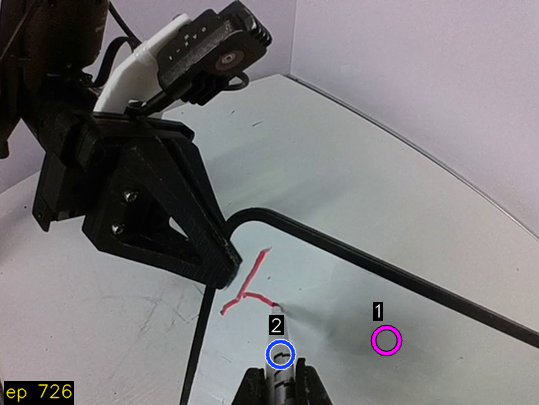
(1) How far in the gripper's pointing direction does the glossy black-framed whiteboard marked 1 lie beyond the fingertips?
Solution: 3.0 cm.
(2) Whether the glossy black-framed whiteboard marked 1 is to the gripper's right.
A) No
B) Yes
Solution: B) Yes
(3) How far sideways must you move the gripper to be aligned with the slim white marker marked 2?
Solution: Left 0.2 cm.
